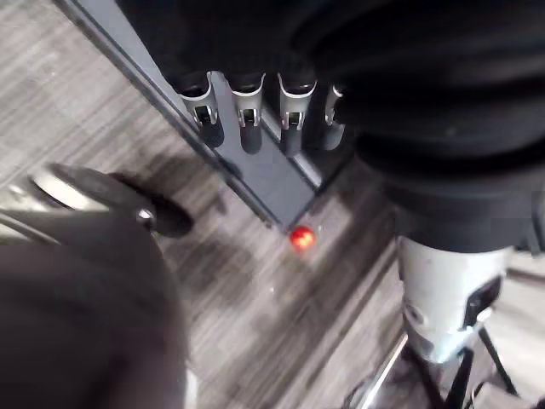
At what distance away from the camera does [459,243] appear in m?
0.073

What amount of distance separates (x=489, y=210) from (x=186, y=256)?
55.4 centimetres

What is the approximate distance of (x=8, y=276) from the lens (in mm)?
128

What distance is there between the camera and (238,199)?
1.940 feet

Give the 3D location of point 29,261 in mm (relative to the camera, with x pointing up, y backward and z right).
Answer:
(-27, -144, -140)

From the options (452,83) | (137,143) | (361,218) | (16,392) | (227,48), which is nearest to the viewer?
(452,83)

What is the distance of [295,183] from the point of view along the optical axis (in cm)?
54.2

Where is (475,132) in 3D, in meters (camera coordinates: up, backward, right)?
(0.015, -0.050, 0.037)

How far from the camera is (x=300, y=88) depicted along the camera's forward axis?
0.117 meters

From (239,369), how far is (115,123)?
588 mm

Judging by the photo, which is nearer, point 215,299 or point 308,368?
point 215,299

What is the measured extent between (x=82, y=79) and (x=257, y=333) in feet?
2.039

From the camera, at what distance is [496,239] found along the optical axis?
2.78 inches

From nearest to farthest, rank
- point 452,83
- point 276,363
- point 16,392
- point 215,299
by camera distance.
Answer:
point 452,83 → point 16,392 → point 215,299 → point 276,363

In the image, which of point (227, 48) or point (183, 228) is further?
point (183, 228)

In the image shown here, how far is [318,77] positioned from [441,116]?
3.3 centimetres

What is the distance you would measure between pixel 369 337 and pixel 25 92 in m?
0.966

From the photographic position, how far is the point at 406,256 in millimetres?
93

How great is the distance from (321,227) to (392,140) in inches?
24.95

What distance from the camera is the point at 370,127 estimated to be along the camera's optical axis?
6.4 centimetres

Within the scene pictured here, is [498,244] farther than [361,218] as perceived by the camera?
No

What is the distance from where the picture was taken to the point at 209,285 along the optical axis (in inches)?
22.64

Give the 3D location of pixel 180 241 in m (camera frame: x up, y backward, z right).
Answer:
(-0.061, -0.542, -0.210)
